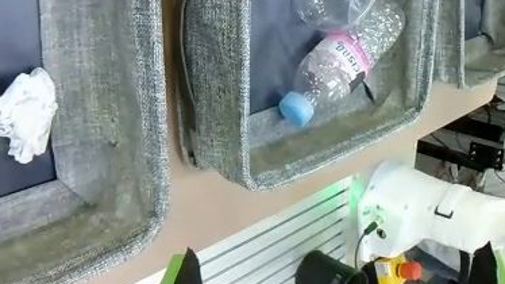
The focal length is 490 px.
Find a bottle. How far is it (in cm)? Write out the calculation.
Location: (338, 65)
Edge pixels: (321, 41), (361, 82)
Span in the image = sqrt((361 - 321)^2 + (82 - 41)^2) = 57 px
Actual span: about 5.4 cm
Depth = focal length * actual span / span in the image = 490 * 5.4 / 57 = 46.4 cm
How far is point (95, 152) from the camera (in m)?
0.314
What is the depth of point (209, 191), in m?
0.434
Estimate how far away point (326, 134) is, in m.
0.483
